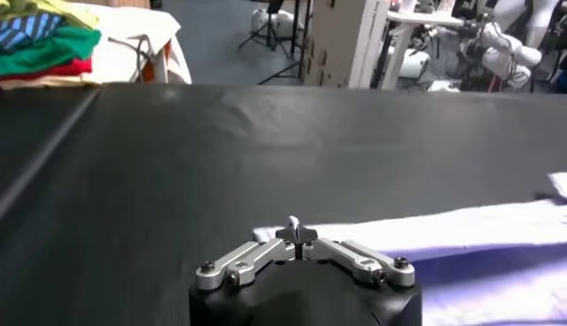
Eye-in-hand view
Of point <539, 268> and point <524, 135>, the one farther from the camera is point <524, 135>.
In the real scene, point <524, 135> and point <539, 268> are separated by 339 mm, point to point.
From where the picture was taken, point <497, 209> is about 356 mm away.
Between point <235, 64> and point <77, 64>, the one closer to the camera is point <77, 64>.
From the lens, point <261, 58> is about 2987 mm away.
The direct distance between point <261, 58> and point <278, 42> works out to 519 mm.
